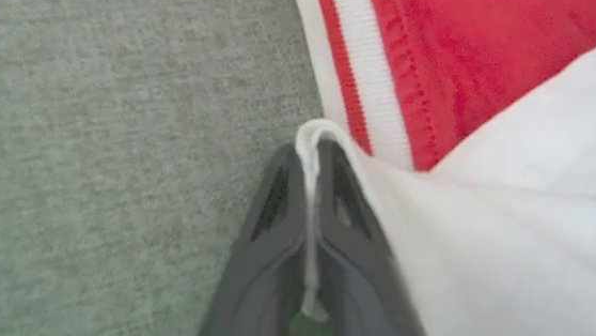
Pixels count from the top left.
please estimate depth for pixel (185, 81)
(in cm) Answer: ~10.1 centimeters
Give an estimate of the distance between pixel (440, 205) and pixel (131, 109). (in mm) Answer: ~58 millimeters
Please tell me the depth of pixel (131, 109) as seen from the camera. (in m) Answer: ~0.098 meters
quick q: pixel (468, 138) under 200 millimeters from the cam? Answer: yes
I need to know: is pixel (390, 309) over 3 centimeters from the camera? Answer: yes
